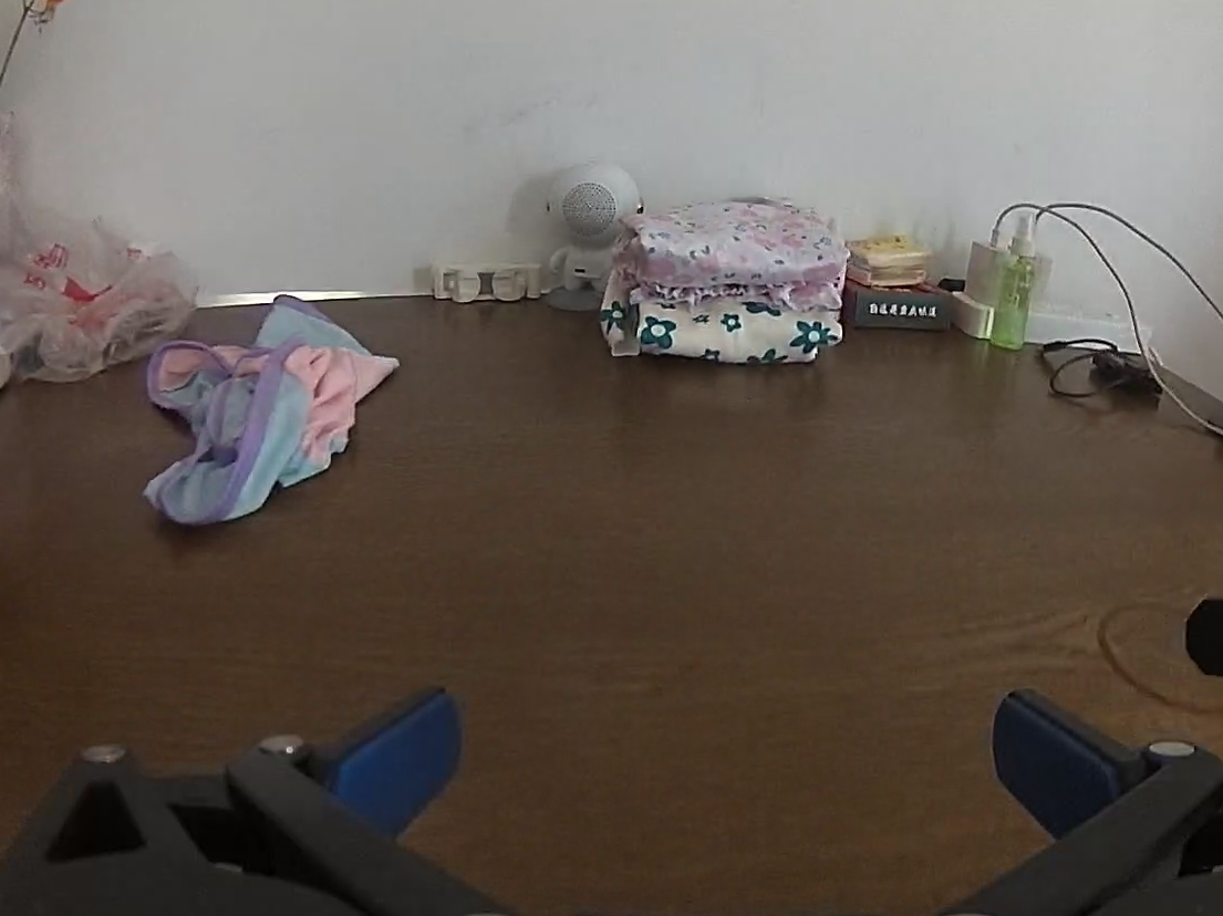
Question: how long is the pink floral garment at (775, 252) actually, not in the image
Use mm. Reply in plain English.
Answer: I'd put the pink floral garment at (775, 252) at 165mm.

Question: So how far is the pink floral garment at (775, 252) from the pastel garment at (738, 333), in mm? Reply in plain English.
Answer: It comes to 67mm.

